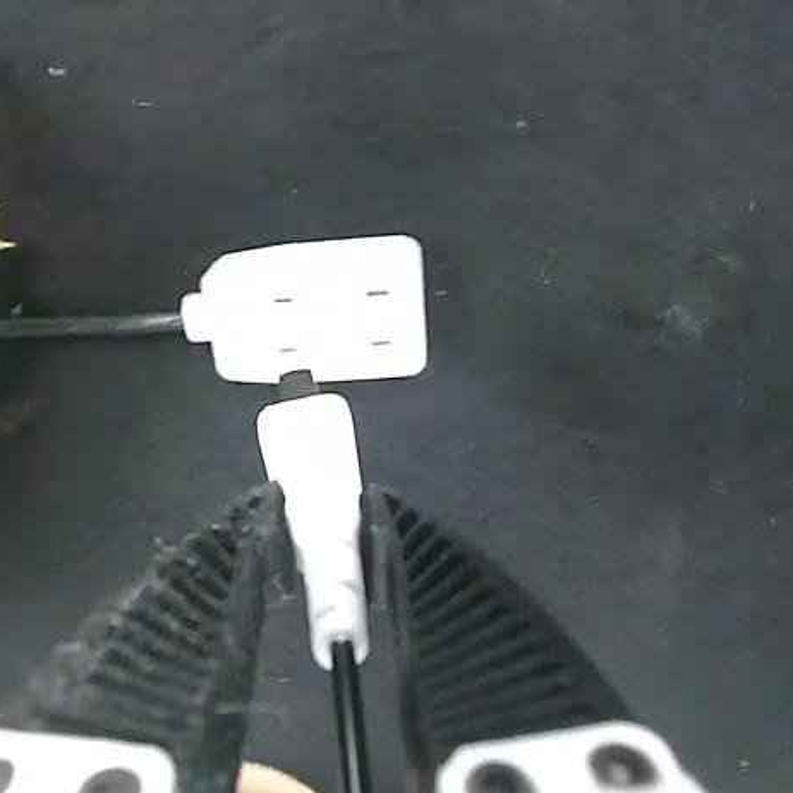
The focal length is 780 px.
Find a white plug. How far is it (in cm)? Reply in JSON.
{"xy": [313, 443], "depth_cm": 13.1}
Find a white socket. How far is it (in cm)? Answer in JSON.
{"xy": [314, 309], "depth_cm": 17.5}
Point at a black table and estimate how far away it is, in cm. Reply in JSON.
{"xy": [689, 258], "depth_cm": 18.5}
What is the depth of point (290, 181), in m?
0.180
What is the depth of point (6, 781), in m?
0.076
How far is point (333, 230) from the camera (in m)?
0.185
